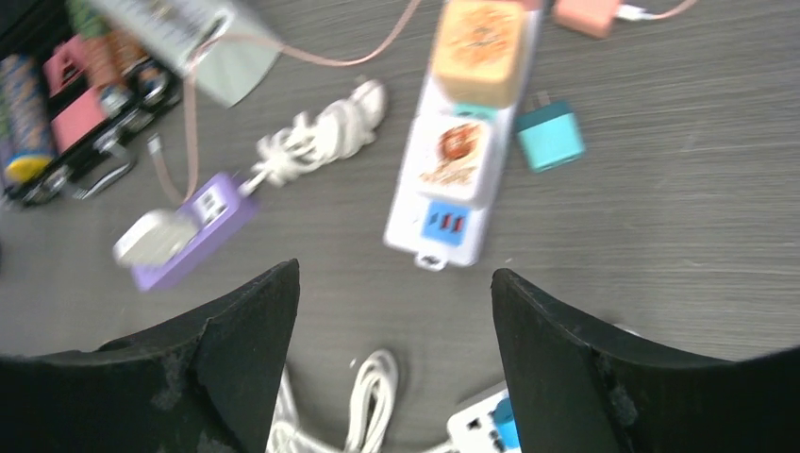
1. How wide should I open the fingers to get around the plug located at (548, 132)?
4.3 centimeters
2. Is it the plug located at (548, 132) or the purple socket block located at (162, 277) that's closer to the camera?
the plug
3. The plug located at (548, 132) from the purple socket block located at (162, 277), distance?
41.2 centimeters
